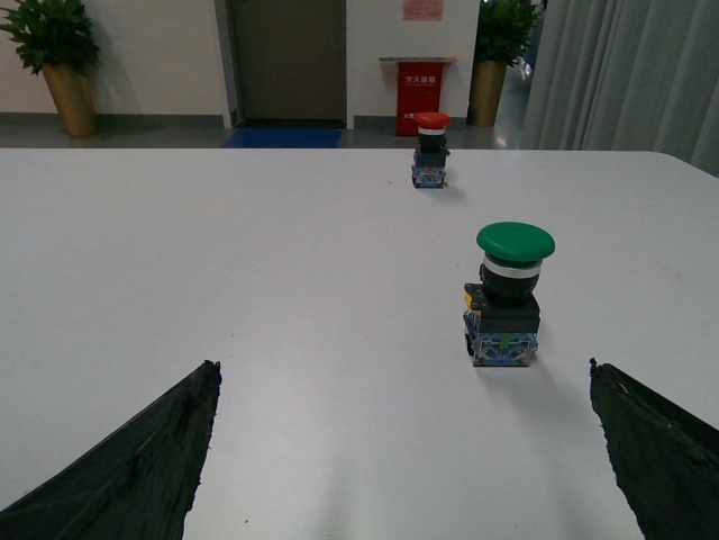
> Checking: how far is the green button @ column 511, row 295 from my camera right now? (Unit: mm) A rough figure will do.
224 millimetres.
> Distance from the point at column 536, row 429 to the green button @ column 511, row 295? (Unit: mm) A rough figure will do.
66 millimetres.
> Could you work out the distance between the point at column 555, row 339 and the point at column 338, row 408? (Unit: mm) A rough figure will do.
143 millimetres.
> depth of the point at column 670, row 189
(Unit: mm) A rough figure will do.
503 millimetres.
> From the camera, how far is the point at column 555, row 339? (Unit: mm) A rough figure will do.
275 millimetres.
